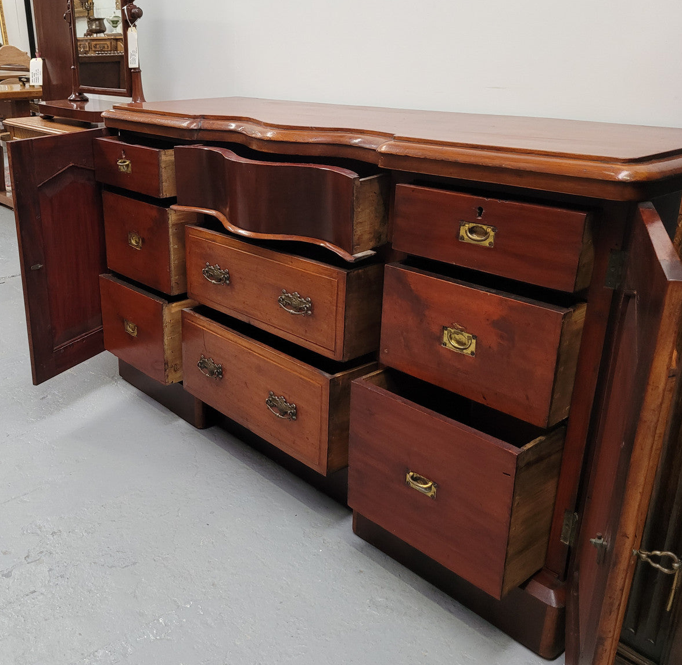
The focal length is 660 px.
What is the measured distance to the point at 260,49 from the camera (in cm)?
233

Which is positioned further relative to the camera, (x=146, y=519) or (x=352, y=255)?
(x=146, y=519)

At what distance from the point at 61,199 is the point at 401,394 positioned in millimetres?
1161

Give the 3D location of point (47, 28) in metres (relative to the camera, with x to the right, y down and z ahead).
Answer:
(-1.27, -1.32, 2.85)

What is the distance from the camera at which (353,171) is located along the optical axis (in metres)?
1.34

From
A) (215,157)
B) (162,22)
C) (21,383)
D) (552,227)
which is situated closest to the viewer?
(552,227)

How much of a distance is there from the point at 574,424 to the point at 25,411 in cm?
166

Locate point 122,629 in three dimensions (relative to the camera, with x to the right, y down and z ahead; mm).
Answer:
(-418, 568, 1276)

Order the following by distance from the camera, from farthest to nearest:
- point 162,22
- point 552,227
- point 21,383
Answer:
1. point 162,22
2. point 21,383
3. point 552,227

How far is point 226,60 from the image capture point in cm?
247

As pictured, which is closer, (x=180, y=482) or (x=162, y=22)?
(x=180, y=482)

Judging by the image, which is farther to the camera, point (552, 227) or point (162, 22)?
point (162, 22)

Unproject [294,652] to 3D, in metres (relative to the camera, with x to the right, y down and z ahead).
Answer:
(-0.09, 0.59, 1.24)

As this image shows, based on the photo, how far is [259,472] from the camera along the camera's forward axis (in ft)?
5.88

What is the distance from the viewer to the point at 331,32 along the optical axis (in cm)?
207

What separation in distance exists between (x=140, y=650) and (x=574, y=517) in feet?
2.71

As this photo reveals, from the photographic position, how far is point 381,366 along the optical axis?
147 centimetres

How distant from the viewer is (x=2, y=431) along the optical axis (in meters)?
1.94

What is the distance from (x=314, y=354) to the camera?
1.72 meters

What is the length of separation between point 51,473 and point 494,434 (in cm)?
115

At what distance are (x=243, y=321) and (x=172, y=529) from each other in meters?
0.53

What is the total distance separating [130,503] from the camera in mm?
1639

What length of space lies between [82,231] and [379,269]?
107 cm
